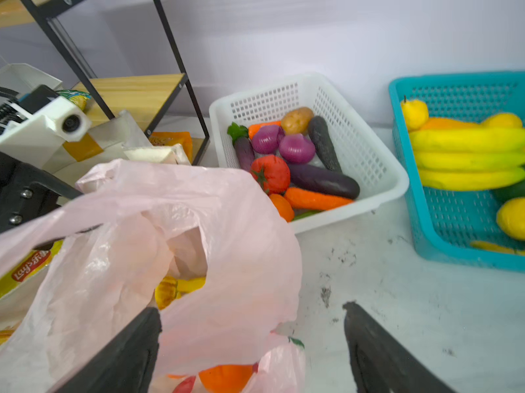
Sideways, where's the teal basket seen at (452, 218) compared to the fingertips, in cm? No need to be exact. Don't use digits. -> right by thirty-five centimetres
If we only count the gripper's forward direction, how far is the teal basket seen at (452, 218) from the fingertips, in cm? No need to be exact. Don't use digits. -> twenty-four centimetres
